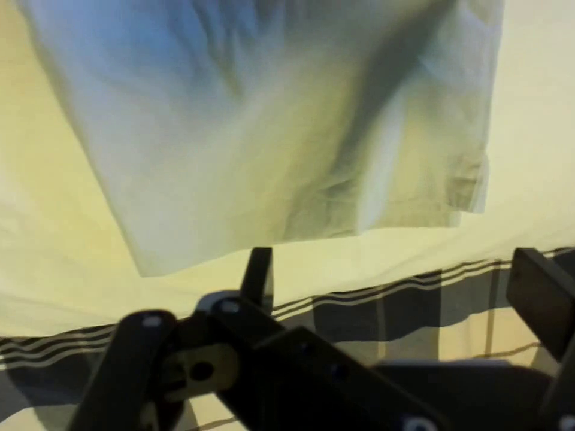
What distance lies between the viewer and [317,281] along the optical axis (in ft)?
1.195

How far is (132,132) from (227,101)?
57 millimetres

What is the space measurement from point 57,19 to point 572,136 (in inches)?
13.37

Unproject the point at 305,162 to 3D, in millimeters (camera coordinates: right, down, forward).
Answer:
(12, -34, 282)

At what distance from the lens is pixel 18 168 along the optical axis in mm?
263

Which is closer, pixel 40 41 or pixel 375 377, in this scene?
pixel 375 377

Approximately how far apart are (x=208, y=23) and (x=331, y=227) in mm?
141

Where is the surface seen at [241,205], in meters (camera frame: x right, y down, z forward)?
(-0.030, -0.007, 0.291)

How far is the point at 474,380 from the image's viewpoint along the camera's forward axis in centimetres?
8.9

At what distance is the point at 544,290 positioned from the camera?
0.133 meters

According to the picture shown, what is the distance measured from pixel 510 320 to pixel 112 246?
1.577ft

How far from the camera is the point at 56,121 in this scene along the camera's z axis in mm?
252

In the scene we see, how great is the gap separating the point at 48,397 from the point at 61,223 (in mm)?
256

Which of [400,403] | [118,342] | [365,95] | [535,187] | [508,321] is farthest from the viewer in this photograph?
[508,321]

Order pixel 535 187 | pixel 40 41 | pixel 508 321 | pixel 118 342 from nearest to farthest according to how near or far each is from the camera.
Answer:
pixel 118 342 → pixel 40 41 → pixel 535 187 → pixel 508 321

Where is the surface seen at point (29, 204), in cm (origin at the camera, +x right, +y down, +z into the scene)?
(-15.8, -0.7, 27.7)

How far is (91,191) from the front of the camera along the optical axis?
279mm

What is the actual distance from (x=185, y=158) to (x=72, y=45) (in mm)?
81

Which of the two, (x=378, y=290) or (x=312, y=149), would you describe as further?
(x=378, y=290)

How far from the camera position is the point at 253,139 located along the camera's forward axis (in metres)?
0.270

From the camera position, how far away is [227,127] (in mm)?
264

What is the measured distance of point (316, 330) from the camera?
47.1 cm
